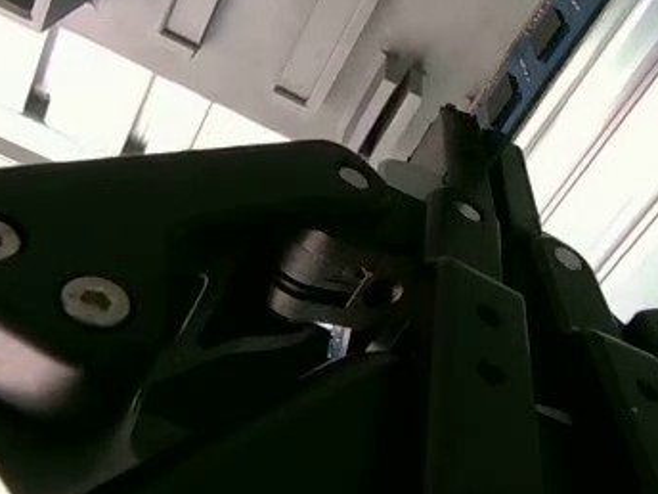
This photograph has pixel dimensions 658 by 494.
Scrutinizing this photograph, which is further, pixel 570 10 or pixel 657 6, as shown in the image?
pixel 657 6

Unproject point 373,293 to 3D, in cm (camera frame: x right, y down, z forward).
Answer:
(0.7, 0.7, 11.1)

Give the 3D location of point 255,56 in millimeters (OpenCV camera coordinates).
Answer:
(-26, -69, 278)

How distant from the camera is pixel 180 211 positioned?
0.091 metres

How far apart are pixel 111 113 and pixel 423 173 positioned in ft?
0.667

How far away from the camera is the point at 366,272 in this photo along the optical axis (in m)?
0.110

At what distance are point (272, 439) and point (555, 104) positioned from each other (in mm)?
240

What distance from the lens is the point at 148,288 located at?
0.079 metres

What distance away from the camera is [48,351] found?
0.069 meters

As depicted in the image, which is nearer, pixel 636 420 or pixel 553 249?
pixel 636 420

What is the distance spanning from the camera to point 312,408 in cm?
7.7

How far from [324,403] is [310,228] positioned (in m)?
0.032

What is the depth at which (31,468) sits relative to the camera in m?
0.070

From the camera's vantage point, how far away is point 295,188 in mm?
104

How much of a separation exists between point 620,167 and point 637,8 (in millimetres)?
64

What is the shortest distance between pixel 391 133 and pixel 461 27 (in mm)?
45

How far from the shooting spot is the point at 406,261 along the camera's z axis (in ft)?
0.362

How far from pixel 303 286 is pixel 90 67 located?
0.218 m

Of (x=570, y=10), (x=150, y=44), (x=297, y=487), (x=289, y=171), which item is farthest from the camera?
(x=150, y=44)

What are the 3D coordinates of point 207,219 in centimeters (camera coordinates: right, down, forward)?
(-1.4, -0.3, 9.3)

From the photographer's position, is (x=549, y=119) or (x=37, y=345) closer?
(x=37, y=345)

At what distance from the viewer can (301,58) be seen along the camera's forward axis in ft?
0.882

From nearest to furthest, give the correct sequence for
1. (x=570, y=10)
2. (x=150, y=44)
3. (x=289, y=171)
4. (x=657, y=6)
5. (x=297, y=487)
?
1. (x=297, y=487)
2. (x=289, y=171)
3. (x=570, y=10)
4. (x=657, y=6)
5. (x=150, y=44)
